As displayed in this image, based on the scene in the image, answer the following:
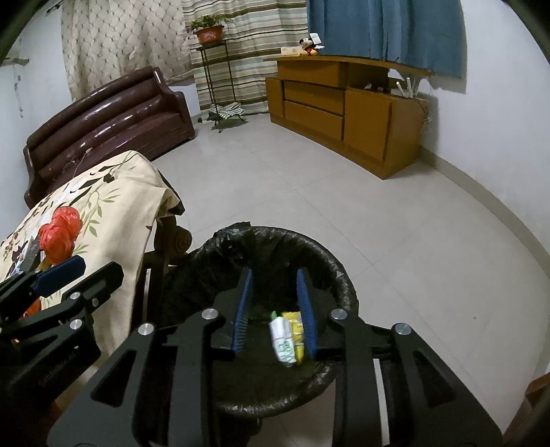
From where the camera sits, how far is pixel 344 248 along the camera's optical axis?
836mm

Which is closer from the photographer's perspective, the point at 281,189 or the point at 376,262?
the point at 376,262

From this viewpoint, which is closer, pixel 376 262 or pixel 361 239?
pixel 376 262

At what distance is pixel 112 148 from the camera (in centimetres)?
138.2

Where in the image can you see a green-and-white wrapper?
[282, 339]

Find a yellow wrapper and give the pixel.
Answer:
(294, 327)

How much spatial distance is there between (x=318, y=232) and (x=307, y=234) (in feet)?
0.158

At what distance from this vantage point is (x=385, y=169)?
1090mm

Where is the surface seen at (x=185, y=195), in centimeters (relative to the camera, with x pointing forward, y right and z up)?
(123.6, -55.6, 16.7)

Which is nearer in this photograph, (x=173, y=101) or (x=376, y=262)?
(x=376, y=262)

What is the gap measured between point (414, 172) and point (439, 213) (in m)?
0.401

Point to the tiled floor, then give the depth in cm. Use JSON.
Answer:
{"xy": [343, 193], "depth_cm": 108.6}

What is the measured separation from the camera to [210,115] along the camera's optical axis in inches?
77.16

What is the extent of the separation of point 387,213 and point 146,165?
1006mm

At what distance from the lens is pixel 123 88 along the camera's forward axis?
1.539m

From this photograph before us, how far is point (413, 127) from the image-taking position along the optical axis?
98.8 centimetres

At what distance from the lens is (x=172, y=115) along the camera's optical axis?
1.681m

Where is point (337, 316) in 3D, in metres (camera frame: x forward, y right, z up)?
(0.073, 0.024, -0.036)

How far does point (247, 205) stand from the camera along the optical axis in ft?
3.626

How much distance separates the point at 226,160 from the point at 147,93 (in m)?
1.468

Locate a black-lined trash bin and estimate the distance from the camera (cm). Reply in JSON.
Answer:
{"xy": [330, 265], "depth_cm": 23.8}
